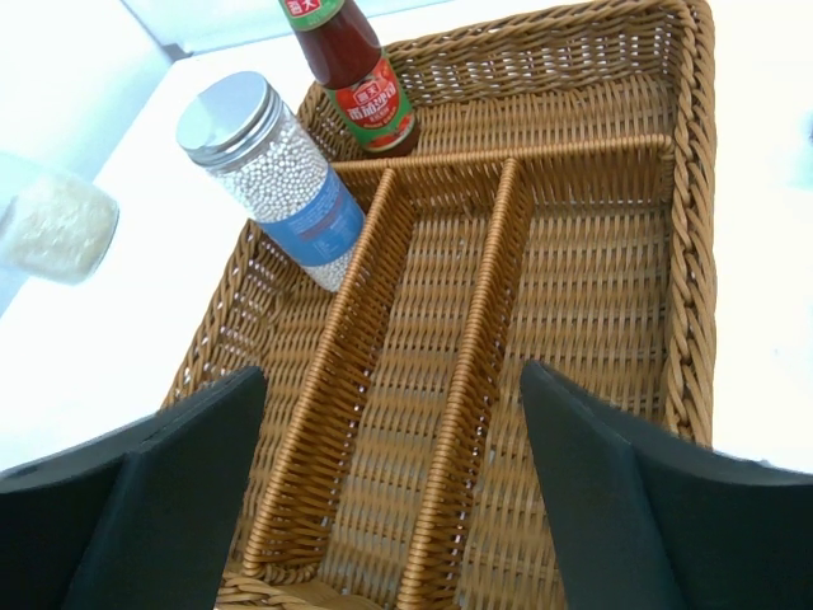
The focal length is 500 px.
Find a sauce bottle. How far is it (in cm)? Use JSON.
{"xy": [348, 62], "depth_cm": 33.2}
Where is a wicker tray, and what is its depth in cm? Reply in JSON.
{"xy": [540, 231], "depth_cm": 32.2}
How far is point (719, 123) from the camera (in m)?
0.319
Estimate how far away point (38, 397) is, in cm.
47.0
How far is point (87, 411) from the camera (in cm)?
43.3
